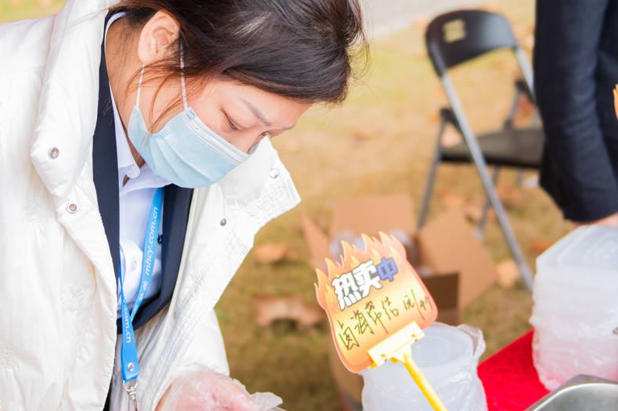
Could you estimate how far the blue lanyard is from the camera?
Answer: 142 cm, roughly.
